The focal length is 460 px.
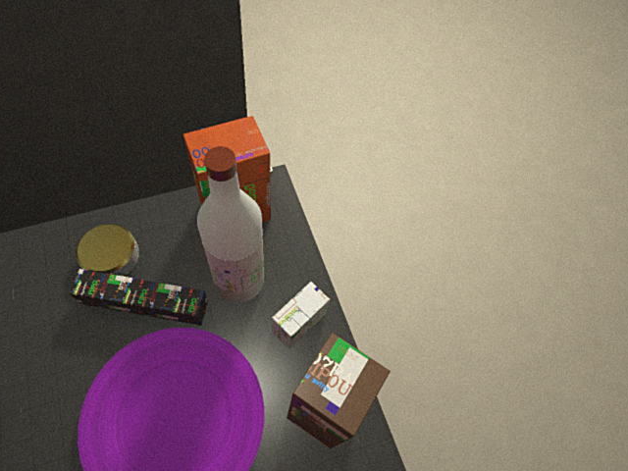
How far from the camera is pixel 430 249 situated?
179.4 cm

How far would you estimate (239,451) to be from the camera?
580 millimetres

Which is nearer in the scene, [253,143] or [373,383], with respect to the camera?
[373,383]

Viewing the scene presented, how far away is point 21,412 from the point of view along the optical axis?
590 mm

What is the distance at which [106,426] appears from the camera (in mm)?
583

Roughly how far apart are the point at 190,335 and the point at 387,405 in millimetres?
1046

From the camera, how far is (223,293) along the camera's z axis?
670mm

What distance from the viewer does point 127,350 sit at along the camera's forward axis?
623mm

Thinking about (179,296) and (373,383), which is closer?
(373,383)

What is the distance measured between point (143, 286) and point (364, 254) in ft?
3.948

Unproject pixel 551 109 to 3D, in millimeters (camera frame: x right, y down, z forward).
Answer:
(1112, -590, 2198)

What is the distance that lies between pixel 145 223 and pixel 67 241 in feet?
0.400

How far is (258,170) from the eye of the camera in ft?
2.043

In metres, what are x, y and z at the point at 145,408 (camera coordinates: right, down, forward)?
(-0.223, 0.230, 0.602)

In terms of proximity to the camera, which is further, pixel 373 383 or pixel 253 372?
pixel 253 372

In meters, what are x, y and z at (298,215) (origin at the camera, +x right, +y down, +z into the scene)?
(-0.025, -0.033, 0.765)

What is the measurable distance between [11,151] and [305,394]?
2.961 ft

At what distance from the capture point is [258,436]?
0.587 meters

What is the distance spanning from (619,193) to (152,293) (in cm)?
205.3

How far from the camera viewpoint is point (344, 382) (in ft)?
1.460

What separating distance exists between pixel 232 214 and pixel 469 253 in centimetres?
147.8
